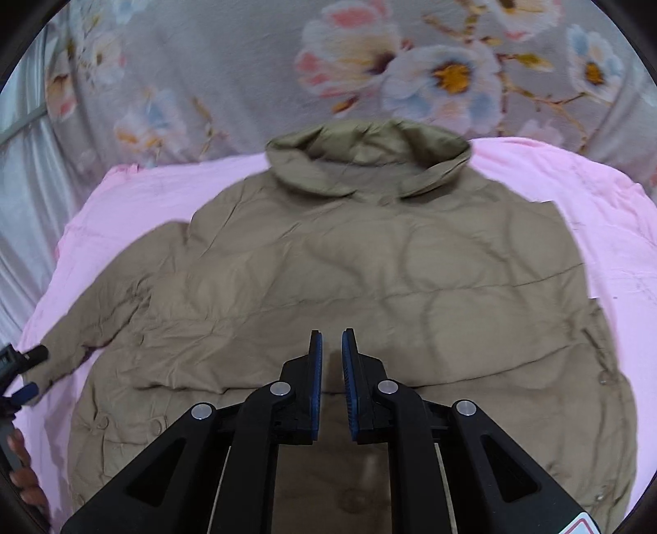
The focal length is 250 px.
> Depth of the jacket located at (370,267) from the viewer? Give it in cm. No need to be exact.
Approximately 19 centimeters.
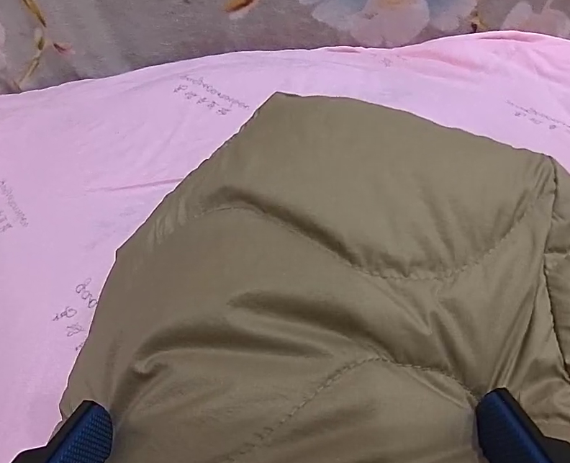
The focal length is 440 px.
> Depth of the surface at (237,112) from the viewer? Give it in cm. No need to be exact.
Approximately 41 centimeters.
